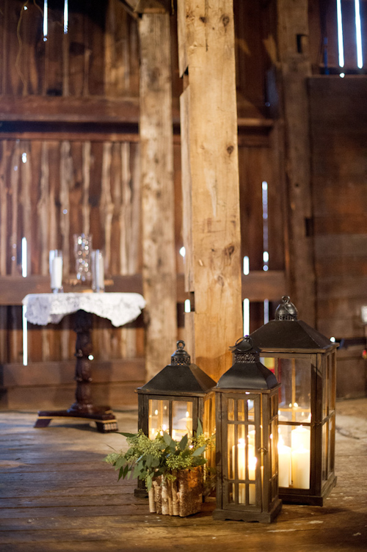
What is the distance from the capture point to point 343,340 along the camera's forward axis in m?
4.91

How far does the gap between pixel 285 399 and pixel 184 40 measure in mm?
1727

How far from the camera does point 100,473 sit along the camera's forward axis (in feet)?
9.16

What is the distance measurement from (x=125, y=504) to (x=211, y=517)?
1.18ft

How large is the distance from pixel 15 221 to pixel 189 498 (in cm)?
317

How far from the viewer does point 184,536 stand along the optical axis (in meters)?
1.99

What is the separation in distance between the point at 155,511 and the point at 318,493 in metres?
0.64

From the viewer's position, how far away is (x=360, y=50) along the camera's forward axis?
5105 millimetres

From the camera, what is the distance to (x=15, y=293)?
15.1 ft

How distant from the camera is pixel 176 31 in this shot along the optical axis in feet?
16.4

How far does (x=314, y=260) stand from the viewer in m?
4.82

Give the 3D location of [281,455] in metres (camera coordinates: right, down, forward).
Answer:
(0.39, 0.72, 2.36)

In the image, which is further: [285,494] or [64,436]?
[64,436]

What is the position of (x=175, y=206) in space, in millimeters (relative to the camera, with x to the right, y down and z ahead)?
(-65, -583, 4930)

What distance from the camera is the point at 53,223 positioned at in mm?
4770

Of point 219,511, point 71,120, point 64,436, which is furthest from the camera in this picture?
point 71,120

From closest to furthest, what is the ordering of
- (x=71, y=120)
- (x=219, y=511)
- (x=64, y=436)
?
(x=219, y=511)
(x=64, y=436)
(x=71, y=120)

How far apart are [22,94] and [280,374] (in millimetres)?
3441

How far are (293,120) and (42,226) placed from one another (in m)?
2.22

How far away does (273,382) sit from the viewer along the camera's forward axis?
222 cm

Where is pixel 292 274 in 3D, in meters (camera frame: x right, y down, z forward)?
(0.89, -0.01, 4.80)

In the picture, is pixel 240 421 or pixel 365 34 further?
pixel 365 34

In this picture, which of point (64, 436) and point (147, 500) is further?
point (64, 436)
